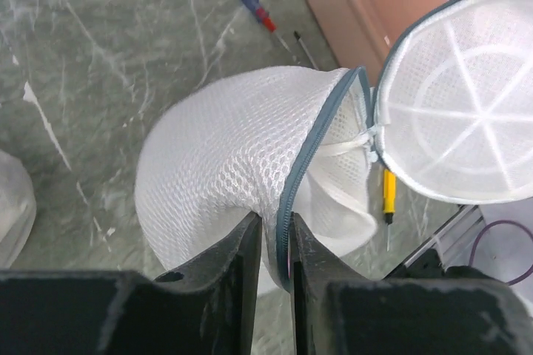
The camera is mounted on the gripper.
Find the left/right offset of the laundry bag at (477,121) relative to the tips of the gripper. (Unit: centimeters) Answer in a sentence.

Relative to the jaws, the side-to-side position of the laundry bag at (477,121) is 14.0 cm to the right.

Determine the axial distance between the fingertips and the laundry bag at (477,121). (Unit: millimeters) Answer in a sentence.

The laundry bag at (477,121) lies ahead of the gripper tips, along the gripper axis, by 95 mm.

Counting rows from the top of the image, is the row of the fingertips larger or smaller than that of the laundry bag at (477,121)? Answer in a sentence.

The row number is larger for the fingertips.

